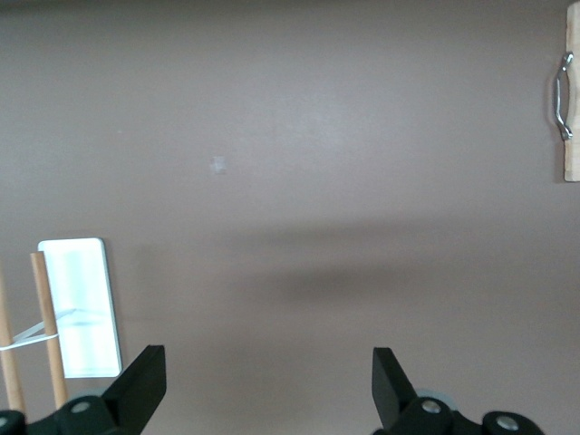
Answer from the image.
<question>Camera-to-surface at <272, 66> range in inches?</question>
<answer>20.0</answer>
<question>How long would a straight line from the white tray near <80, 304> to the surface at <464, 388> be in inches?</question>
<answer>25.5</answer>
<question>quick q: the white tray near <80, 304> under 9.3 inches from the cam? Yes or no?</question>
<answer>no</answer>
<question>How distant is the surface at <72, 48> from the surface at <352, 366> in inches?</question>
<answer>25.9</answer>
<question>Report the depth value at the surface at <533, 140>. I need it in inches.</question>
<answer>19.6</answer>
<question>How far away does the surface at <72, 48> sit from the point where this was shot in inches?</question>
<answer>20.7</answer>
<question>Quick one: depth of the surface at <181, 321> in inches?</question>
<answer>22.8</answer>
